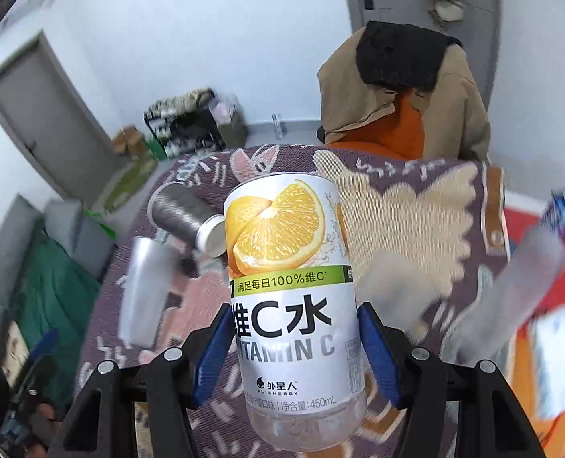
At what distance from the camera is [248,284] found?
10.2cm

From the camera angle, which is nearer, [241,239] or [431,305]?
[241,239]

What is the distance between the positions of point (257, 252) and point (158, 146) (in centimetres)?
235.4

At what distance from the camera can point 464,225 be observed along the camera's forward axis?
29.0 cm

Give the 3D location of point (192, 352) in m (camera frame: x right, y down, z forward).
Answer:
(-0.034, 0.045, 0.079)

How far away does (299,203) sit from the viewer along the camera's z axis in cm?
10.7

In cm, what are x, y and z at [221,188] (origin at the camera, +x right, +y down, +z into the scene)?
(-11.2, -7.5, 44.1)

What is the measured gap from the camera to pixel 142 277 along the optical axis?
1.001 feet

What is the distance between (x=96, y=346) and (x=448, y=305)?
0.560 metres

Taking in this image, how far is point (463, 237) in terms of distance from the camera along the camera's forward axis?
282 mm

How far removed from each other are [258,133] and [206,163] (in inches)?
62.43

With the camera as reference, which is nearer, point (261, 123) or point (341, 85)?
point (341, 85)

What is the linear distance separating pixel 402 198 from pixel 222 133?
5.471 ft

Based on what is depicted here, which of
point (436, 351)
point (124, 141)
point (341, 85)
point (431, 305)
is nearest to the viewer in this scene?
point (436, 351)

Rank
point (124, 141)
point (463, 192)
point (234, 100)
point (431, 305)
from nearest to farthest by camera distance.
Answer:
1. point (431, 305)
2. point (463, 192)
3. point (234, 100)
4. point (124, 141)

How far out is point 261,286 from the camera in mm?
99

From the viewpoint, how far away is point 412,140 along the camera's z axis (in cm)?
69.1

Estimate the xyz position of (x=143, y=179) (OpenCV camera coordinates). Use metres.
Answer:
(-1.317, -0.478, 2.031)

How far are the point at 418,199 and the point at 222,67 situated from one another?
1671mm

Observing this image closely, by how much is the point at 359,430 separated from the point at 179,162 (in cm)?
58.5

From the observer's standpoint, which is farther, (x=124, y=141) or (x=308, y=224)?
(x=124, y=141)

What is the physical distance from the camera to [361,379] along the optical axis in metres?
0.095

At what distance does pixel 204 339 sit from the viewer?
0.284ft
